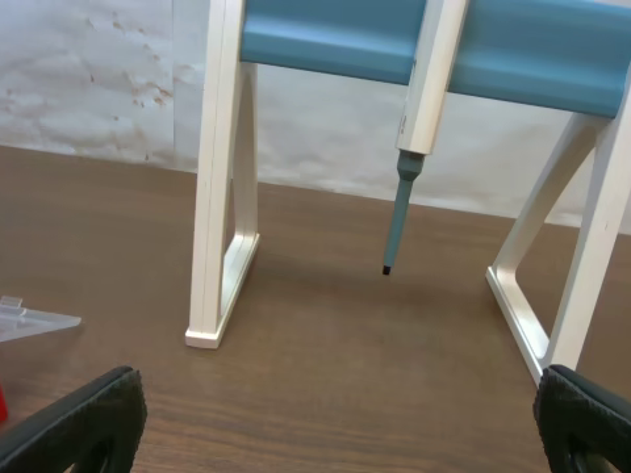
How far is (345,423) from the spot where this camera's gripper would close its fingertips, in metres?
0.22

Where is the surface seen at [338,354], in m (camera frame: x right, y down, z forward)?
(0.020, 0.097, 0.355)

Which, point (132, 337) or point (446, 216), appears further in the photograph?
point (446, 216)

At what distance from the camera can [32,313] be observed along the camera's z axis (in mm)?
357

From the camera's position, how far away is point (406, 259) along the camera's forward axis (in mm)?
498

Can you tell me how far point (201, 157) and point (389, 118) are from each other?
1.133 feet

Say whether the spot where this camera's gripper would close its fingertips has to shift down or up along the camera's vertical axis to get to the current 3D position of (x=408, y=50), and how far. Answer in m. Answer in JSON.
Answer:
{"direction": "up", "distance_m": 0.157}

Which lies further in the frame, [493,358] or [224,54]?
[493,358]

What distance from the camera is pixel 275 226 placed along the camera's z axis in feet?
1.73

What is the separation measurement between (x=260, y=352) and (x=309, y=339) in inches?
1.72

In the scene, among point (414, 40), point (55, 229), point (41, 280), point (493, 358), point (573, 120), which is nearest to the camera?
point (414, 40)

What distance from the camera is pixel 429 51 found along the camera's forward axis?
0.889ft

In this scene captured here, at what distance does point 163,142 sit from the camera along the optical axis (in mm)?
624

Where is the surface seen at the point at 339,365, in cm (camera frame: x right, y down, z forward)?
(2.0, 10.4, 34.5)

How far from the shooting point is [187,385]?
313 millimetres

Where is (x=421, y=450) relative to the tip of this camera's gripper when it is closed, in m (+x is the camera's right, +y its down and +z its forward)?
(0.066, 0.113, 0.187)

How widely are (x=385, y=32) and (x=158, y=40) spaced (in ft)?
1.28

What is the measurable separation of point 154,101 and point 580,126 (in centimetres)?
51.6

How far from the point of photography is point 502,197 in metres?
0.63

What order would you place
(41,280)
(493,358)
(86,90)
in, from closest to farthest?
(493,358) → (41,280) → (86,90)

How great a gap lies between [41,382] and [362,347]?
0.774 ft

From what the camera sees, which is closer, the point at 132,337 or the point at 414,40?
the point at 414,40

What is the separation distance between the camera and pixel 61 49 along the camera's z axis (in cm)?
58.1

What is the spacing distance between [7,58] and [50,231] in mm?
296

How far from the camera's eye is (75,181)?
0.57 m

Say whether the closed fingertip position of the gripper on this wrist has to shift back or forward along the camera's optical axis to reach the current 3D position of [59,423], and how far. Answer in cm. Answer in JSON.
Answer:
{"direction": "back", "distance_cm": 2.5}

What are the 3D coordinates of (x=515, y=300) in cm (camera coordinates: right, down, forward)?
(20.2, 6.4, 42.2)
